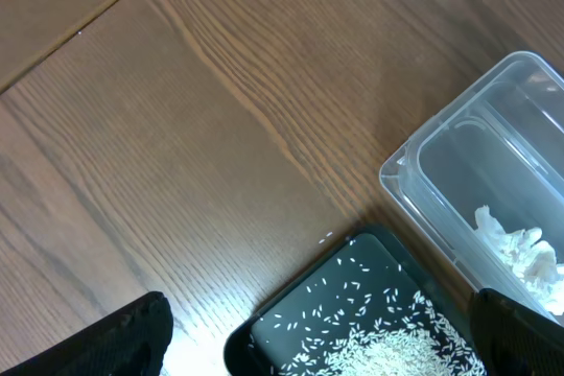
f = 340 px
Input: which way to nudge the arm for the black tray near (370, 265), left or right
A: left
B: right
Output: B
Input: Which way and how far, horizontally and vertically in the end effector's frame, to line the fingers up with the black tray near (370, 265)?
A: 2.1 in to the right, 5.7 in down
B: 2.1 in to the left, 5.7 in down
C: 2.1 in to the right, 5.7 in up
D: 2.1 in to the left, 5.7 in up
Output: A
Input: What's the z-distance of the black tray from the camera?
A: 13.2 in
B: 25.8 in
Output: A
